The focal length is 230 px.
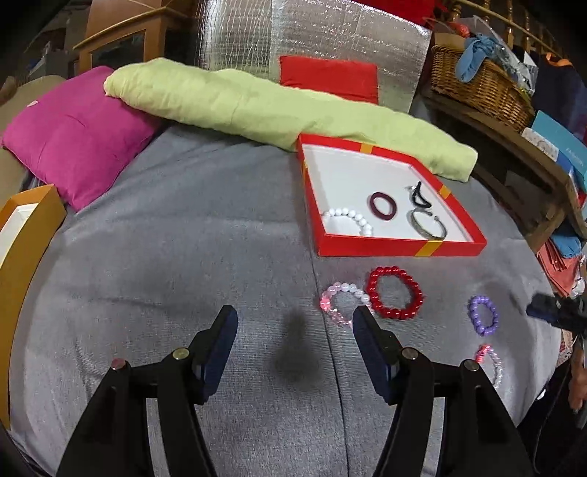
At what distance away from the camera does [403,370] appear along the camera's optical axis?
0.068m

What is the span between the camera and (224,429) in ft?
0.360

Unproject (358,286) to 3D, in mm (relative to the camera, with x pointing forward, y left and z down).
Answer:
(203, -62, 33)

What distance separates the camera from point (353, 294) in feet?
0.646

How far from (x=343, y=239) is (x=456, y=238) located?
0.215m

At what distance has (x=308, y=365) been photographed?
149mm

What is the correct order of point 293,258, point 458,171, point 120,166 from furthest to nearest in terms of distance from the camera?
1. point 458,171
2. point 120,166
3. point 293,258

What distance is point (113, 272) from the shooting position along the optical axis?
0.569 feet

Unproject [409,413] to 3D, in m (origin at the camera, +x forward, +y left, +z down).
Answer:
(0.046, -0.034, 0.047)

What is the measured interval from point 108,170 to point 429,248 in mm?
484

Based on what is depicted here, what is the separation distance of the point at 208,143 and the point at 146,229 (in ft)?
0.770

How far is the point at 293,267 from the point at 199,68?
0.453 metres

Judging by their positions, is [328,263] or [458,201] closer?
[328,263]

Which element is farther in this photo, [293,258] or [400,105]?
[400,105]

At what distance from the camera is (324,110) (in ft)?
1.189

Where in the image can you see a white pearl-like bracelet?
[350, 220]

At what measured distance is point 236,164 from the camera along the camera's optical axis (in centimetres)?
32.6

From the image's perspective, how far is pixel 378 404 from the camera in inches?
5.14
